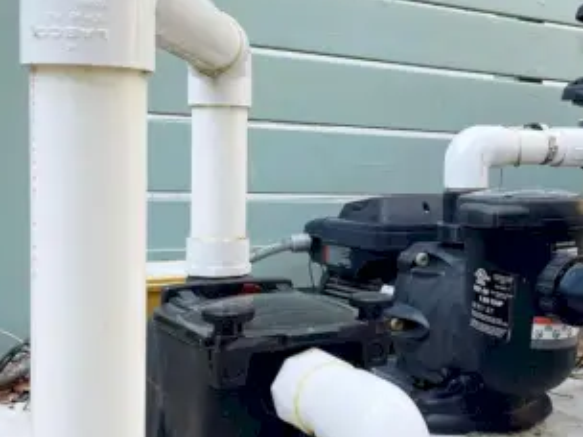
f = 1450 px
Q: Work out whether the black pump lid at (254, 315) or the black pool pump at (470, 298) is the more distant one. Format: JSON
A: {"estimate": "black pool pump"}
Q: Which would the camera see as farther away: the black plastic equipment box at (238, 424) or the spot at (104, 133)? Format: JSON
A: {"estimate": "black plastic equipment box at (238, 424)"}
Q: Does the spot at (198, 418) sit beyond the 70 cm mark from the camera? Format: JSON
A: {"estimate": true}
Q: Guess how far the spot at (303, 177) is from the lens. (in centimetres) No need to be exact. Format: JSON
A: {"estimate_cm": 243}
